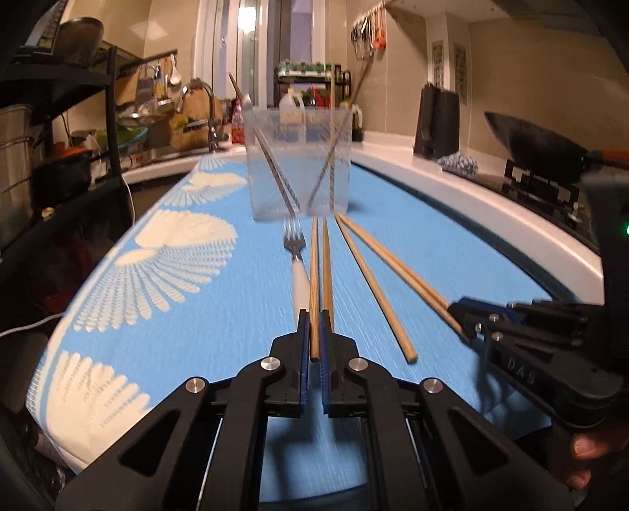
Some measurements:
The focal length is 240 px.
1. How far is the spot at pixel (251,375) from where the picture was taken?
7.1 centimeters
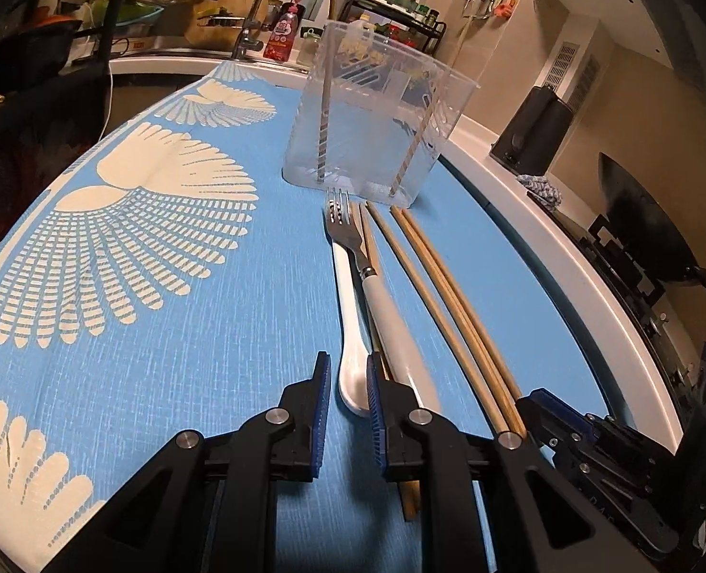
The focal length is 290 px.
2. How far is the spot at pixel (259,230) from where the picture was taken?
18.9 centimeters
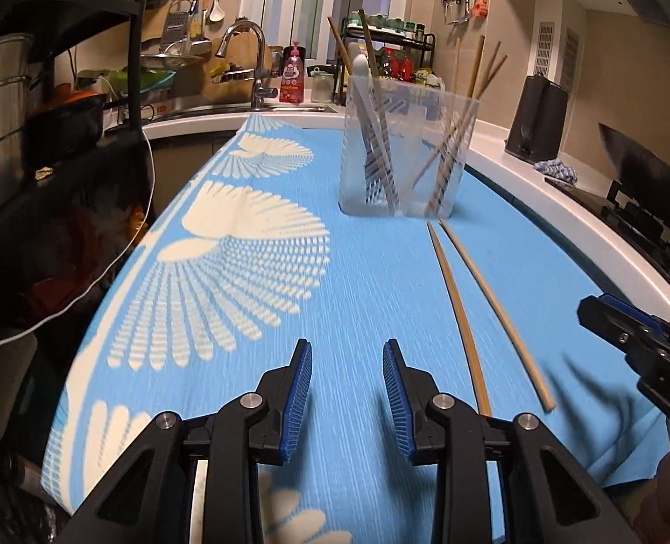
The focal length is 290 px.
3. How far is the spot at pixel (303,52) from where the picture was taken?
98.7 centimeters
